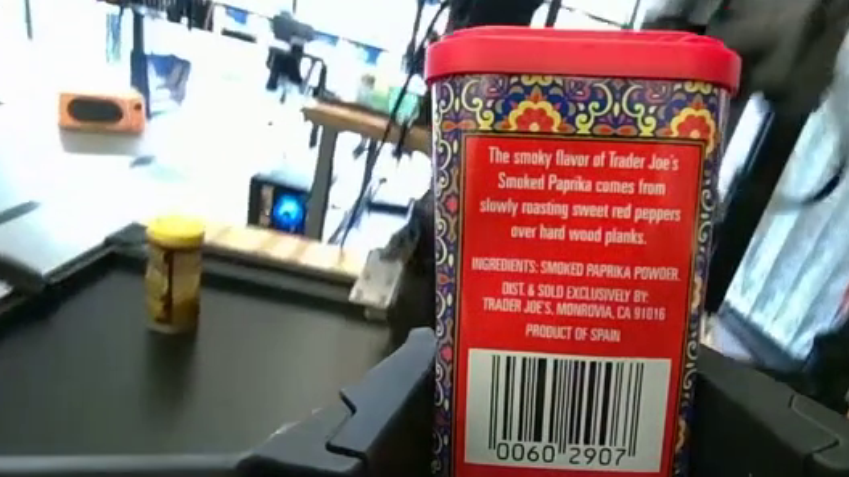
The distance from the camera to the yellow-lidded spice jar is 50.0 cm.
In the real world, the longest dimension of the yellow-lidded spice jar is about 12.0 cm.
